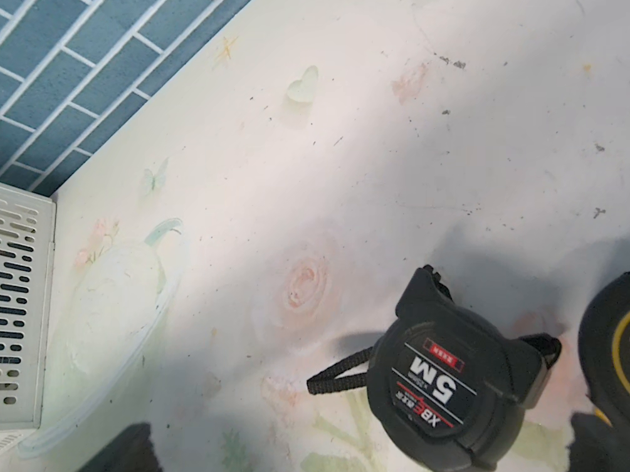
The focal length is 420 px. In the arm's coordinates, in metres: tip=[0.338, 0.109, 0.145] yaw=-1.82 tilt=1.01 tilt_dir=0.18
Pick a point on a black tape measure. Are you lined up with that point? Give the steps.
Black tape measure: pixel (452, 380)
Where the gripper would land if lowered straight down: (485, 421)
Error right in the picture: about -0.013 m
Error up in the picture: about 0.014 m
Picture right, in the arm's axes = (cos(yaw), sin(yaw)) = (cos(-1.82), sin(-1.82)) = (-0.247, -0.969)
Picture up, in the arm's axes = (-sin(yaw), cos(yaw)) = (0.969, -0.247)
Move = error right * picture right + error up * picture up = -0.013 * (-0.247, -0.969) + 0.014 * (0.969, -0.247) = (0.017, 0.009) m
Goal = tip + move = (0.338, 0.109) + (0.017, 0.009) = (0.355, 0.118) m
Distance to move = sqrt(0.017^2 + 0.009^2) = 0.019 m
Lined up (within 0.02 m)? 0.019 < 0.02, so yes
